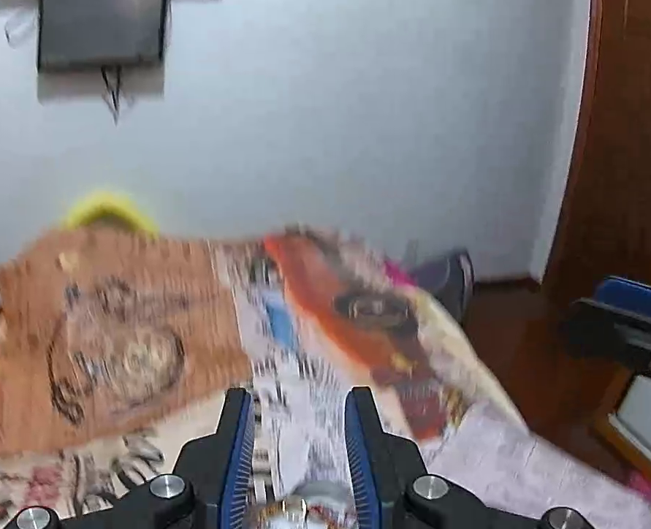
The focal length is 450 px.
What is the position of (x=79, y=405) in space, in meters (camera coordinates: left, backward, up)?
(0.339, -0.530, -0.191)

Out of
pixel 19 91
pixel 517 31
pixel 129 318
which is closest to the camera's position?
pixel 129 318

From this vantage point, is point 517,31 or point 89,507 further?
point 517,31

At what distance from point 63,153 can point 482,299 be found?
1946mm

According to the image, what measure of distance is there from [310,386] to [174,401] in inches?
7.15

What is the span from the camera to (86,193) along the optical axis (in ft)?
4.332

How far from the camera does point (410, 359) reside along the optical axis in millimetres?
727

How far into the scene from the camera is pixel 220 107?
1392 millimetres

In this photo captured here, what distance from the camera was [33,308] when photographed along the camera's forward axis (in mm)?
586

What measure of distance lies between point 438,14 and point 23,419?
1.812 m

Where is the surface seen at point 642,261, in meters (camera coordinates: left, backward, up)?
(-1.401, -1.622, 0.032)

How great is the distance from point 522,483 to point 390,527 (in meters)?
0.397

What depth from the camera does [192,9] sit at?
122.5 cm

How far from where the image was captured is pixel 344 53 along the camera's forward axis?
4.847 ft

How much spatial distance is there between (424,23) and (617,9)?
1.051 meters

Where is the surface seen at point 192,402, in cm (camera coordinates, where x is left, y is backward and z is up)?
(16.9, -53.6, -17.5)

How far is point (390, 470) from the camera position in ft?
0.281

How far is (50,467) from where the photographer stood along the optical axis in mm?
412

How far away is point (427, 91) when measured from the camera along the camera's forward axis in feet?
5.452

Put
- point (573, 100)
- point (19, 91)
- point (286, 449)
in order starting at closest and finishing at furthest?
point (286, 449)
point (19, 91)
point (573, 100)

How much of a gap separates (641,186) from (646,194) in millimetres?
47

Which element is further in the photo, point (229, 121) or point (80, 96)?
point (229, 121)

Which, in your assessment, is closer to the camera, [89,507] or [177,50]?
[89,507]
